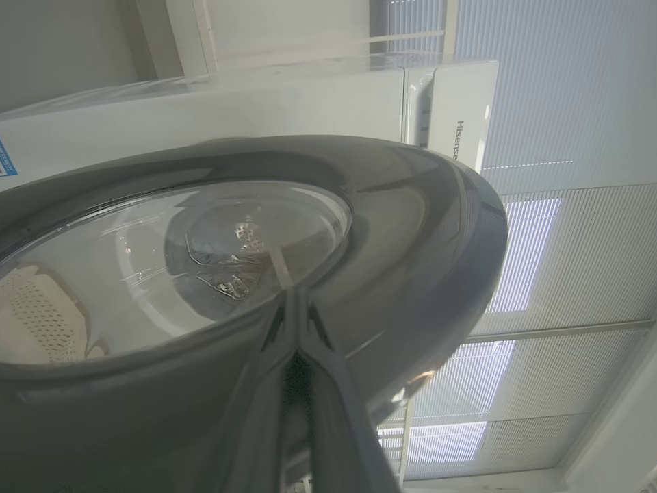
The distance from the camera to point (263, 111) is 419 mm.
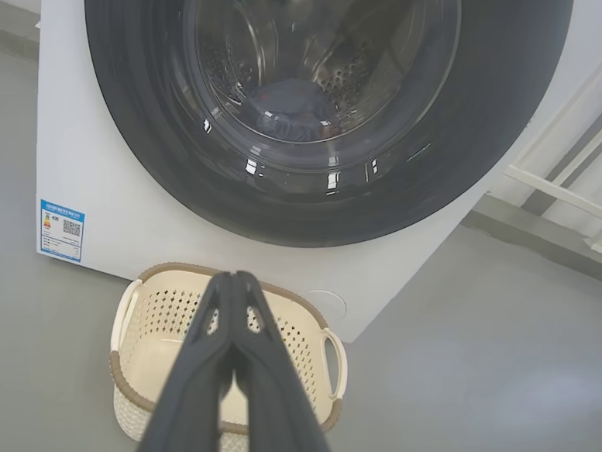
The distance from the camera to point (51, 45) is 380 mm.
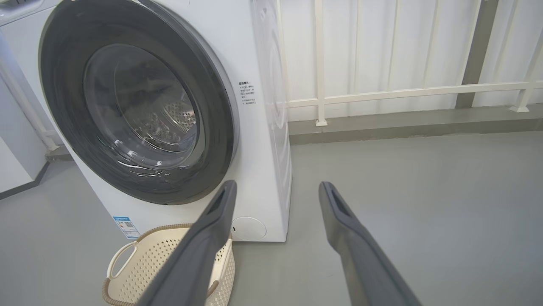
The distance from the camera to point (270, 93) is 489 mm.
